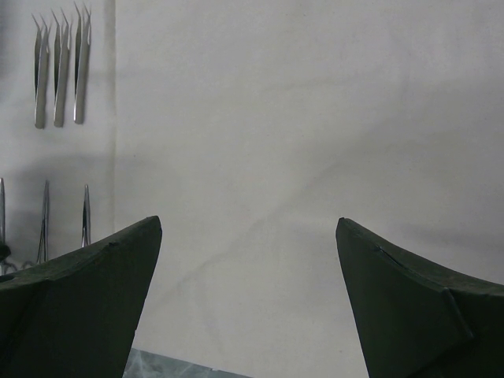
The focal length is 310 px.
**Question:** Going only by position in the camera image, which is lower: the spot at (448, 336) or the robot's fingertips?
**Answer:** In the camera image, the spot at (448, 336) appears lower than the robot's fingertips.

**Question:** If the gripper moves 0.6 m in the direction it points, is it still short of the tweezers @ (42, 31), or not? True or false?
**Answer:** false

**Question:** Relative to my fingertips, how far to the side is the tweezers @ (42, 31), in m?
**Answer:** About 0.231 m left.

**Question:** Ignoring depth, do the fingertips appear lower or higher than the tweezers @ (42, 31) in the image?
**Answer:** The fingertips are lower in the image.

